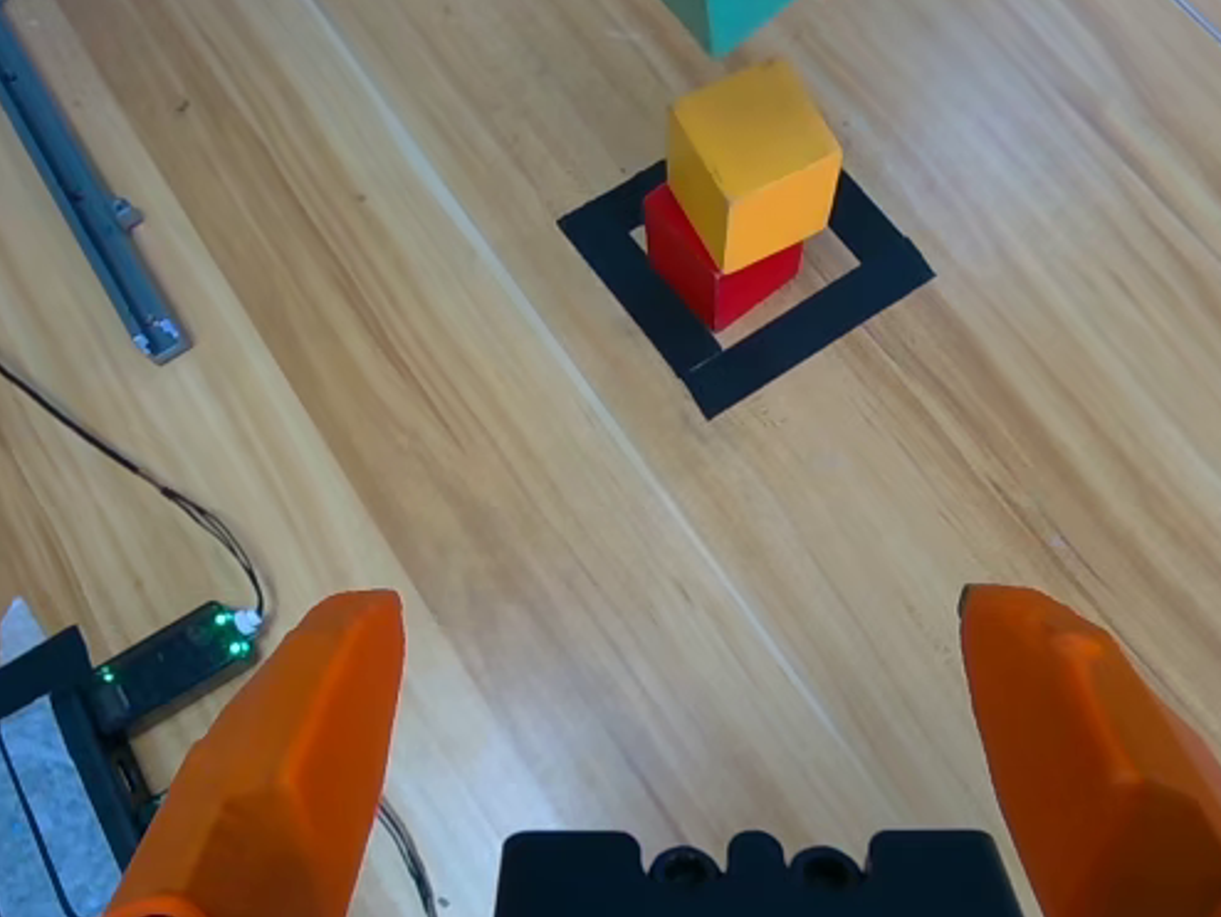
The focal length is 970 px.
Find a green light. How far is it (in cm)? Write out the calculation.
Position in the image: (179, 658)
Edges: (97, 712), (260, 617)
Size in pixels = sqrt((260 - 97)^2 + (712 - 617)^2) = 189 px
Actual size ≈ 6.1 cm
Distance = focal length * actual size / size in pixels = 970 * 6.1 / 189 = 31.3 cm
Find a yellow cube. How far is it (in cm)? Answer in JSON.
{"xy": [757, 161], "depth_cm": 28.3}
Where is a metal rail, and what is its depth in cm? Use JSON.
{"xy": [60, 161], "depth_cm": 37.7}
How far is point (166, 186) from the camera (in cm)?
38.6
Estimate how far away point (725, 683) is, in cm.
32.5
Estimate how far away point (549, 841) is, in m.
0.085
